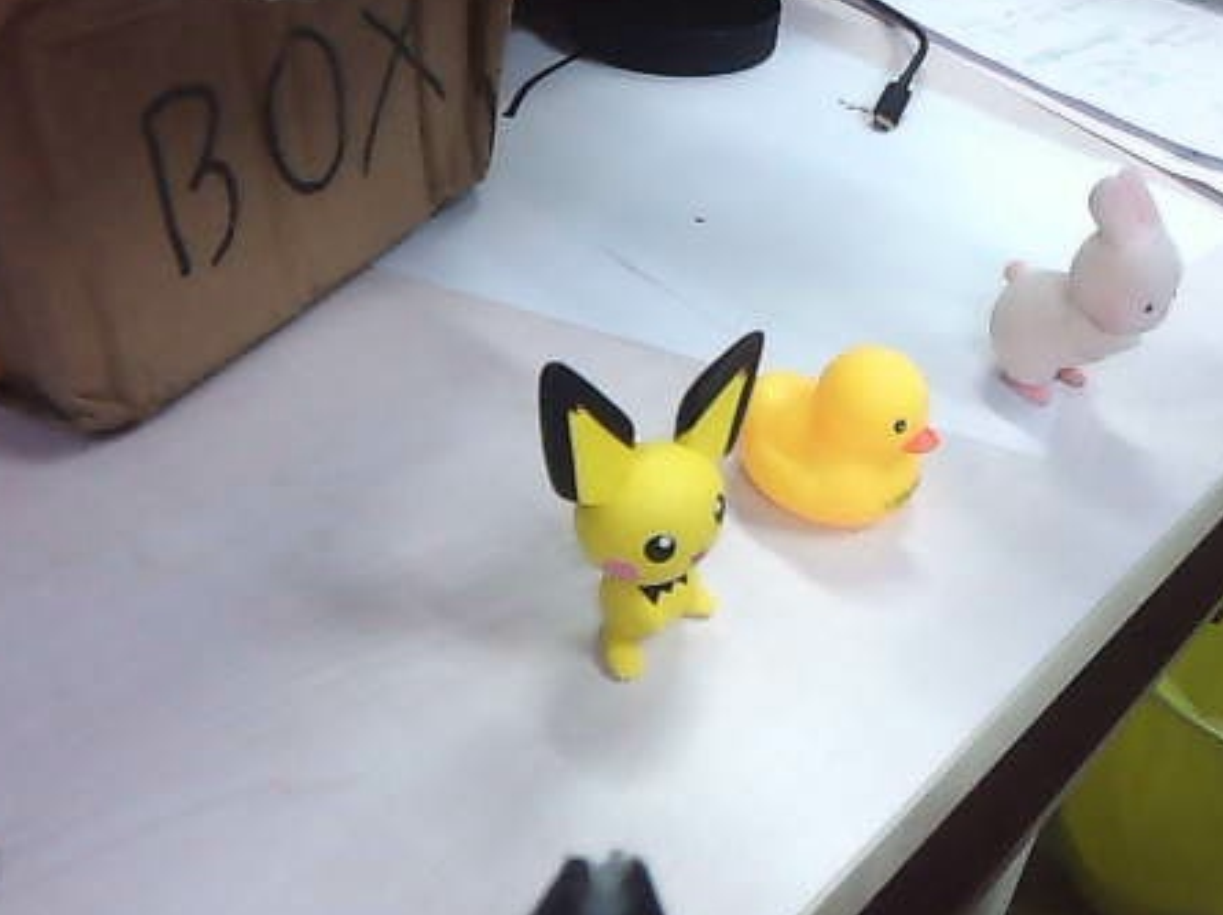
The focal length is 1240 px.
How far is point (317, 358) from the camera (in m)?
0.35
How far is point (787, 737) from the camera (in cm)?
25.9
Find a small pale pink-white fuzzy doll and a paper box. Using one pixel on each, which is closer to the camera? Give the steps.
Small pale pink-white fuzzy doll: at (1059, 322), depth ≈ 35.0 cm
Paper box: at (144, 103), depth ≈ 27.9 cm
Depths: 27.9 < 35.0
Answer: paper box
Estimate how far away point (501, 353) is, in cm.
36.2
